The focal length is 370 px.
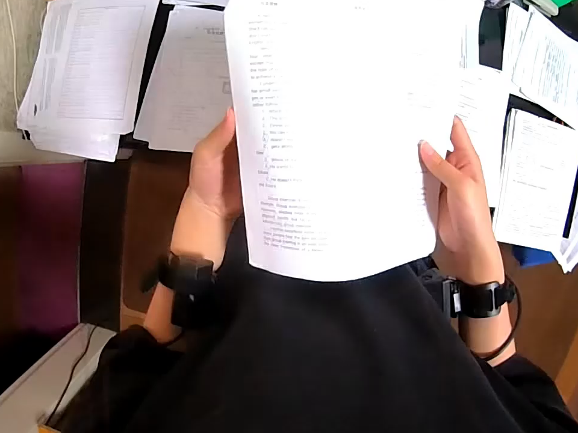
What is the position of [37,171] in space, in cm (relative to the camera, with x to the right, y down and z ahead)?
(-117.3, -23.5, 143.4)

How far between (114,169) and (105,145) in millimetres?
873

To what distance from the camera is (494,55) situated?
2.184ft

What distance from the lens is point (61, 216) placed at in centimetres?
144.4

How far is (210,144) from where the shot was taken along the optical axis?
0.992 ft

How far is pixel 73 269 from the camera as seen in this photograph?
1.465 meters

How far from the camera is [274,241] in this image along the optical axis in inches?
12.11

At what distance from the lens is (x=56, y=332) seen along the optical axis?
1475mm

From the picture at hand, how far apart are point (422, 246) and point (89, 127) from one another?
637 mm

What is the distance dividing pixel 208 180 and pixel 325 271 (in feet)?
0.434

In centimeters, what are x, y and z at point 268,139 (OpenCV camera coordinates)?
(-1.5, -5.8, 27.4)

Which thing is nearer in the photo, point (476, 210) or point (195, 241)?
point (476, 210)

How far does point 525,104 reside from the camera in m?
0.679

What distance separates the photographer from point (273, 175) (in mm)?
283

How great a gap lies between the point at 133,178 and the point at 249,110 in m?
1.324

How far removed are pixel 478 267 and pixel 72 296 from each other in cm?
169.5

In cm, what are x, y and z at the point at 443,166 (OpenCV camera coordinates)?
(14.1, -4.8, 31.7)

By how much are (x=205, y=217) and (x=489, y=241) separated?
0.910ft

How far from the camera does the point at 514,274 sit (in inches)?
57.74
